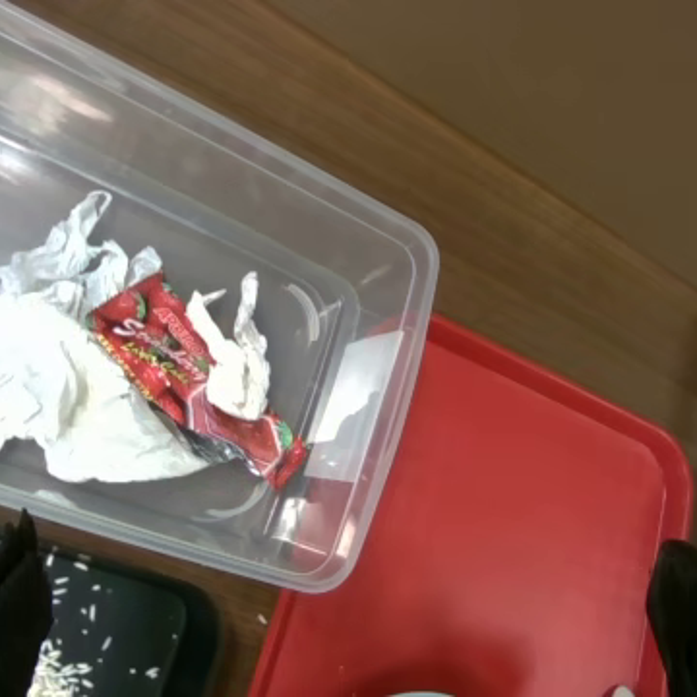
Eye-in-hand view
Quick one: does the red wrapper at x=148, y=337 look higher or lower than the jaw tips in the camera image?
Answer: The red wrapper at x=148, y=337 is higher in the camera image.
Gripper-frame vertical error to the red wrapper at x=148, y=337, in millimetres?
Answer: Go 68 millimetres down.
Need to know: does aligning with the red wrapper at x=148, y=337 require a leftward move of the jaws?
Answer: yes
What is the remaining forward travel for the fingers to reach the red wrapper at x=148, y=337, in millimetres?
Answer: I'd say 230 millimetres.
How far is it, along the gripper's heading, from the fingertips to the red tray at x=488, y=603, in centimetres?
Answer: The red tray at x=488, y=603: 22.6 centimetres.
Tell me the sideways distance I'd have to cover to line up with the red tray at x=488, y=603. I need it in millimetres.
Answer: It comes to 92 millimetres to the right.
